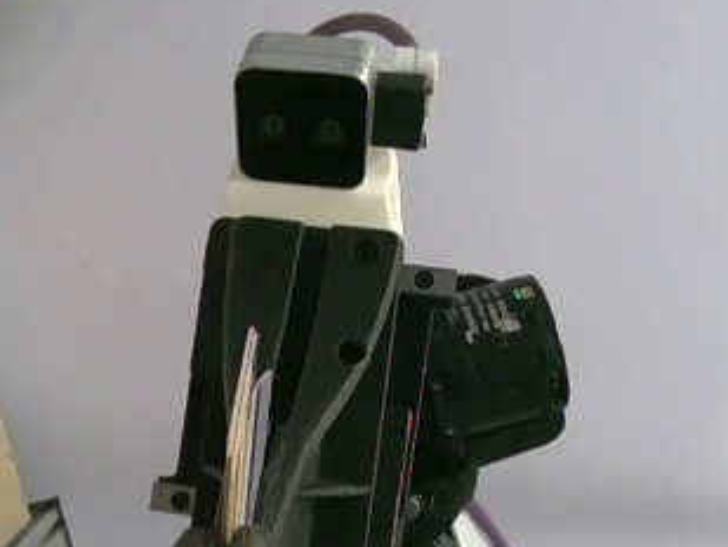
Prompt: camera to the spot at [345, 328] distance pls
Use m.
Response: 0.260 m

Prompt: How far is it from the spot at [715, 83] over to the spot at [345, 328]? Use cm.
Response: 63.7 cm

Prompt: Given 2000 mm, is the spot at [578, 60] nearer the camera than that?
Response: yes

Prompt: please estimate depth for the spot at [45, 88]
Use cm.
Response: 73.9 cm

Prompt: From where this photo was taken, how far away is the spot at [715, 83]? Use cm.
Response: 80.1 cm

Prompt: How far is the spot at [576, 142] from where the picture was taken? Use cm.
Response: 79.5 cm

